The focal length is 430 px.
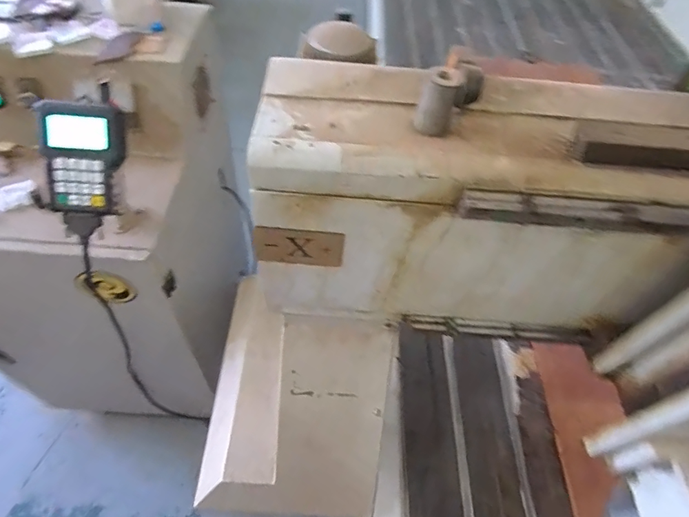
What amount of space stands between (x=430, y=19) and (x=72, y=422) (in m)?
1.905

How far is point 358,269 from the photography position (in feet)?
1.382

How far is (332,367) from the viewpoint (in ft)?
1.826

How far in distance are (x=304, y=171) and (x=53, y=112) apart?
0.445 m

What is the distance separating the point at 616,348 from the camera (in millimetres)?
468

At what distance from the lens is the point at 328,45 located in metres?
0.426

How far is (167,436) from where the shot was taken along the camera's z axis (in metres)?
1.349

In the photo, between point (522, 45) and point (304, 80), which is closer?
point (304, 80)

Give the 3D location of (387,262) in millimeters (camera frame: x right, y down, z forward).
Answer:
(41, 3, 410)

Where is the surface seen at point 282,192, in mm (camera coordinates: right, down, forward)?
(-51, -53, 343)

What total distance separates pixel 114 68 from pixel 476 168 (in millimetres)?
685

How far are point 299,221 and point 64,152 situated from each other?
1.328 ft

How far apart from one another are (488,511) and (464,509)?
4.4 cm

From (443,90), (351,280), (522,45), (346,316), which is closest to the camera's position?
(443,90)

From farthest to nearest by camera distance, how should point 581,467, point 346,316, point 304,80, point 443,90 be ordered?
point 581,467 > point 346,316 > point 304,80 > point 443,90

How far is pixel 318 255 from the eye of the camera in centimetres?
40.5

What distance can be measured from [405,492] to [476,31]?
1.595 metres

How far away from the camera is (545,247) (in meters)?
0.387

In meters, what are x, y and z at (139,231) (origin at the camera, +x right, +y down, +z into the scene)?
(-0.354, -0.047, 0.724)

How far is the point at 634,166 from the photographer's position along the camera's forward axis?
327mm

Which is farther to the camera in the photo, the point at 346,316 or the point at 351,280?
the point at 346,316

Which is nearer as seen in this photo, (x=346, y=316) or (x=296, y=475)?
(x=346, y=316)

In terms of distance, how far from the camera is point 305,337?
1.759ft
